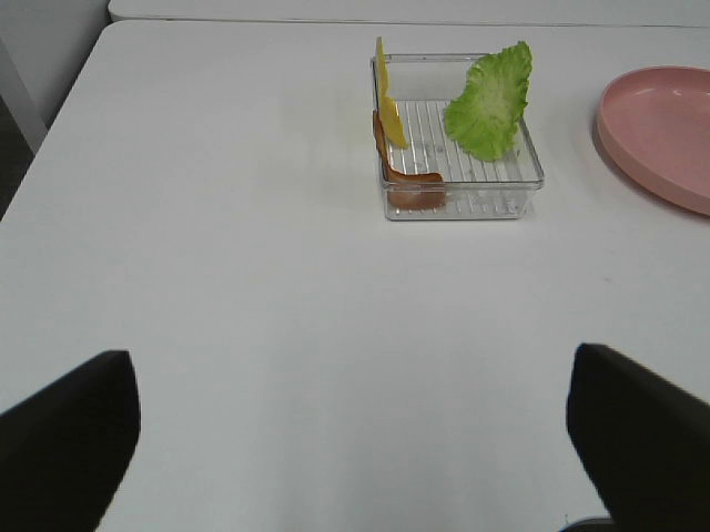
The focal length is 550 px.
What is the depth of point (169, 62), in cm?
61.9
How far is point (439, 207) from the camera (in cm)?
46.8
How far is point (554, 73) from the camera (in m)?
0.625
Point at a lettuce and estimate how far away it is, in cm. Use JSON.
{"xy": [490, 100], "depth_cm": 51.0}
